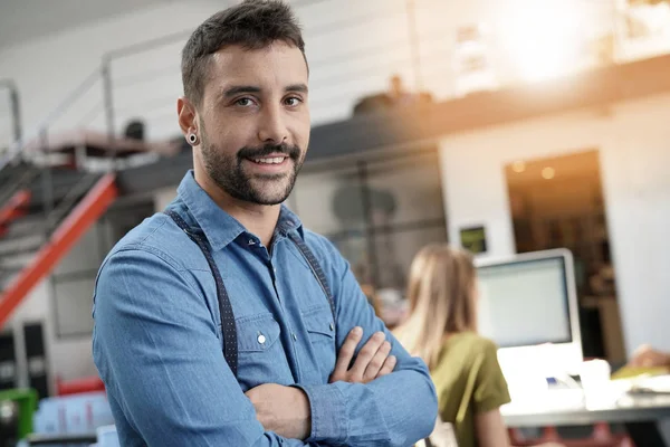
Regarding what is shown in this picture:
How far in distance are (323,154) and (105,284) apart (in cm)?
540

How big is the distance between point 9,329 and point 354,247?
15.0 feet

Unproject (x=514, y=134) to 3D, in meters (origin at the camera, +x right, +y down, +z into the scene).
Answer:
(1.59, -0.79, 6.67)

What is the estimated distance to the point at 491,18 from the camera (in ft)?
26.7

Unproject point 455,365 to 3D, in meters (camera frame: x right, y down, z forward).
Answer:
(0.34, 0.40, 2.10)

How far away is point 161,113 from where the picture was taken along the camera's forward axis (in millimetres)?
10281

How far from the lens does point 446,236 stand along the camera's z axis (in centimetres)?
783

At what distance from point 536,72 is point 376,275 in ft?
8.91

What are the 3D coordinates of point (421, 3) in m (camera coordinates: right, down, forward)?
(0.99, -2.51, 8.60)

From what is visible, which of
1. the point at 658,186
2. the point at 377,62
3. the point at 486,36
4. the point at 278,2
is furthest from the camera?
the point at 377,62

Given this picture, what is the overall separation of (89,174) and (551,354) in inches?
230

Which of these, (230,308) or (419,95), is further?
(419,95)

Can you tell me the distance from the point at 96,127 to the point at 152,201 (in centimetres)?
210

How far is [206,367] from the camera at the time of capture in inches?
42.6

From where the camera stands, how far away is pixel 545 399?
2.53m

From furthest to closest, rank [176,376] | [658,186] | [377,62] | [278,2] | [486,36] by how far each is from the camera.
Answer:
[377,62] > [486,36] > [658,186] > [278,2] > [176,376]

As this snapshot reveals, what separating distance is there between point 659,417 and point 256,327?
62.5 inches

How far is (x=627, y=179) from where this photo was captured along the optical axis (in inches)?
247

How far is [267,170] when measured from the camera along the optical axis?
1232 mm

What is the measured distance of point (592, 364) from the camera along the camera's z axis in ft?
8.73

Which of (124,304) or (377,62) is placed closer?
(124,304)

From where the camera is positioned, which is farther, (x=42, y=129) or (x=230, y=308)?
(x=42, y=129)

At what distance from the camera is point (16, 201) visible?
7840 mm
